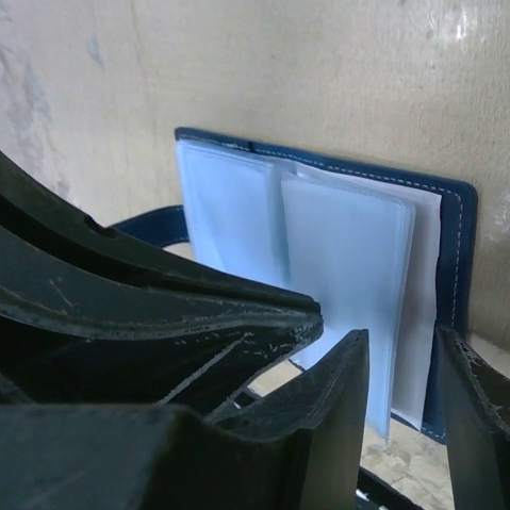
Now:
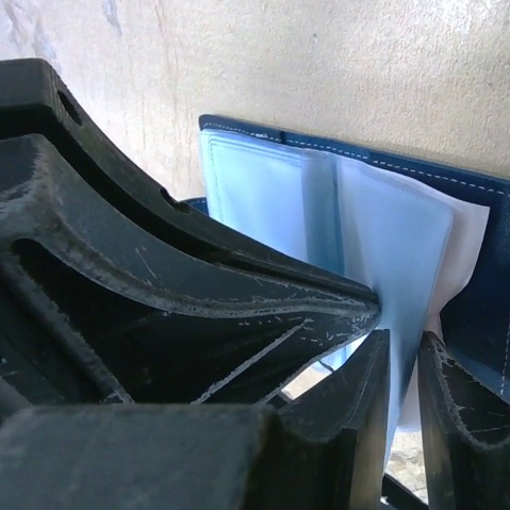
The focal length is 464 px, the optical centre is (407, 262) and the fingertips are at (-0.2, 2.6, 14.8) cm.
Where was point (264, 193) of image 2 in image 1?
[234, 198]
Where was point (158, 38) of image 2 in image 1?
[136, 70]
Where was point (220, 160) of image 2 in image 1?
[194, 168]
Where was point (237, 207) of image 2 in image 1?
[211, 213]
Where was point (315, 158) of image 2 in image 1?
[278, 165]
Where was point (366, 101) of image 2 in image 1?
[320, 111]
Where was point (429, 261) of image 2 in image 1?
[387, 259]
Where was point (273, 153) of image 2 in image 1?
[242, 161]
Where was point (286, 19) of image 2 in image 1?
[248, 44]
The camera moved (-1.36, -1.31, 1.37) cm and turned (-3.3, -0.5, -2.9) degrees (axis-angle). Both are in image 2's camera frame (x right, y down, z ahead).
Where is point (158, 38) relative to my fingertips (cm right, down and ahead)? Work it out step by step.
Match in image 1: (136, 70)
Lens distortion: small
With the camera's turn undone = (136, 70) rotated by (3.3, 0.5, 2.9) degrees = (145, 25)
Shift in x = 145 - 158 = -13 px
Pixels from centre = 145 - 407 = -262 px
Depth = (focal length · move right - pixels from centre · move ahead) / shift = (464 · (-1.36) - (-262) · 1.37) / (-13) = (-631.04 - (-358.94)) / (-13) = -272.1 / (-13) = 20.9 cm
Right of the camera ≈ -11.4 cm
Down from the camera ≈ -10.2 cm
Offset = (right, down, depth) - fingertips = (-11.4, -10.2, 20.9) - (-0.2, 2.6, 14.8) = (-11.2, -12.8, 6.1) cm
Is that point where the fingertips would close? no
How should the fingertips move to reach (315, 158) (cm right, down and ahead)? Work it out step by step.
Match in image 1: (278, 165)
Lens distortion: small
With the camera's turn undone = (278, 165) rotated by (3.3, 0.5, 2.9) degrees = (286, 131)
Shift in x = 286 - 315 = -29 px
Pixels from centre = 286 - 407 = -121 px
Depth = (focal length · move right - pixels from centre · move ahead) / shift = (464 · (-1.36) - (-121) · 1.37) / (-29) = (-631.04 - (-165.77)) / (-29) = -465.27 / (-29) = 16.0 cm
Right of the camera = (x - centre x) · depth / focal length = (315 - 407) · 16.0 / 464 = -3.2 cm
Down from the camera = (y - centre y) · depth / focal length = (158 - 262) · 16.0 / 464 = -3.6 cm
Offset = (right, down, depth) - fingertips = (-3.2, -3.6, 16.0) - (-0.2, 2.6, 14.8) = (-3.0, -6.2, 1.2) cm
Is that point where the fingertips would close? no
